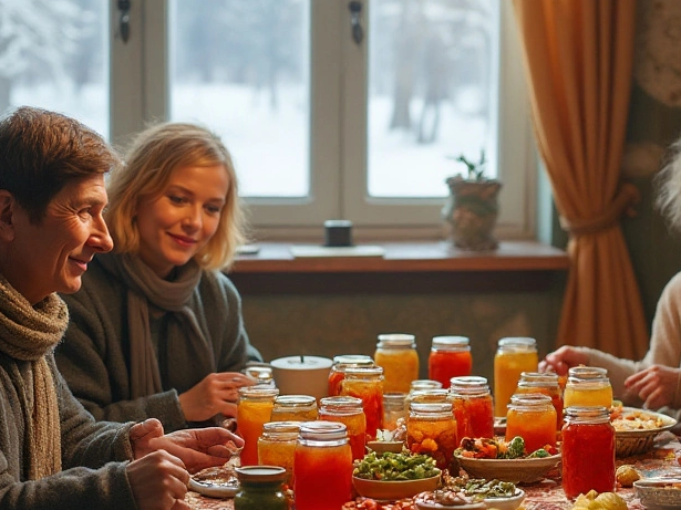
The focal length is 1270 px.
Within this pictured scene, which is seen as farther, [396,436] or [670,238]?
[670,238]

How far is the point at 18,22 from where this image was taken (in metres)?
4.11

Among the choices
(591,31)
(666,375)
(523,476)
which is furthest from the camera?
(591,31)

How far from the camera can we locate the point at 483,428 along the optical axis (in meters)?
2.24

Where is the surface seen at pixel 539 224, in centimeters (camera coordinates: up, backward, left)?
(10, -417, -66)

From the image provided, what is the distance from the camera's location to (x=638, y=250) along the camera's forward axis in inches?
156

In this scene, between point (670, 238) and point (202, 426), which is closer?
point (202, 426)

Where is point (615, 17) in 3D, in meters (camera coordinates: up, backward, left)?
(0.73, -3.85, -0.84)

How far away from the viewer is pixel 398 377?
264 centimetres

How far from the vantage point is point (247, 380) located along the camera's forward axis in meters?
2.63

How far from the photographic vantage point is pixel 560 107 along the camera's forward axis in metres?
3.87

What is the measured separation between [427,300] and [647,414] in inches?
64.2

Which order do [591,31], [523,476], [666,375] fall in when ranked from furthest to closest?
[591,31] > [666,375] > [523,476]

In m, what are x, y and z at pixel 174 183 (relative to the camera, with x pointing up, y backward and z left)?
(0.16, -2.90, 0.37)

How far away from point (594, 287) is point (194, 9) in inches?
60.8

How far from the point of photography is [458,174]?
3941mm

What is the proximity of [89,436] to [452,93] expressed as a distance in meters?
2.15

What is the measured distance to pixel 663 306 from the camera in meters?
3.17

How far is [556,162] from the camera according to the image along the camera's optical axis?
3855mm

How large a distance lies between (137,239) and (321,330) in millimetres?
1207

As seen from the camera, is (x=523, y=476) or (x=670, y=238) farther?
(x=670, y=238)

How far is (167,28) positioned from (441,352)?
190 centimetres

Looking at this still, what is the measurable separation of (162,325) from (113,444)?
690 mm
